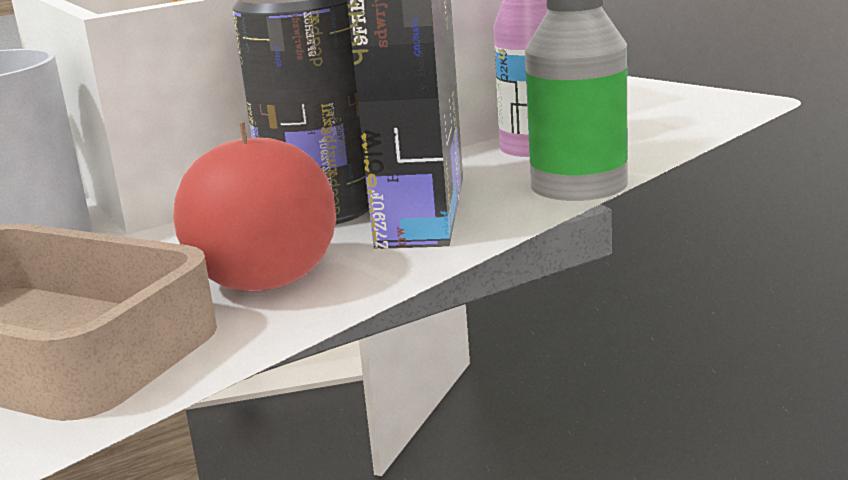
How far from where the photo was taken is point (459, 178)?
23.51 inches

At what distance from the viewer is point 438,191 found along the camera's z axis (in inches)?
20.32

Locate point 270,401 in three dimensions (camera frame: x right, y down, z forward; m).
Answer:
(-0.297, 0.313, 2.009)

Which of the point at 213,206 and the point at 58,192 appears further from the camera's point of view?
the point at 58,192

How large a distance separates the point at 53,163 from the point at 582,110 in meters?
0.282

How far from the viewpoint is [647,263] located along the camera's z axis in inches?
96.96

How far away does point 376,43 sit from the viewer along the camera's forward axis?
1.609 feet

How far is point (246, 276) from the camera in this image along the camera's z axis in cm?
46.8

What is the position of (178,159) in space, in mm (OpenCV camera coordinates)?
(-138, -45, 584)

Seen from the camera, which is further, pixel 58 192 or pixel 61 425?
pixel 58 192

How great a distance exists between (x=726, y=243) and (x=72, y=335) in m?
2.317

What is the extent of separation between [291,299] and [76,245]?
0.104m

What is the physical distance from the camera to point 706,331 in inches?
83.84

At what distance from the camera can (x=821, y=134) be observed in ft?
10.692

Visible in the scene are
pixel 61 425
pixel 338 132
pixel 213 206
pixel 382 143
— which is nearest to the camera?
pixel 61 425

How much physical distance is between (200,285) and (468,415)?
1.503 meters

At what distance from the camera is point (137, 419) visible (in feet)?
1.295
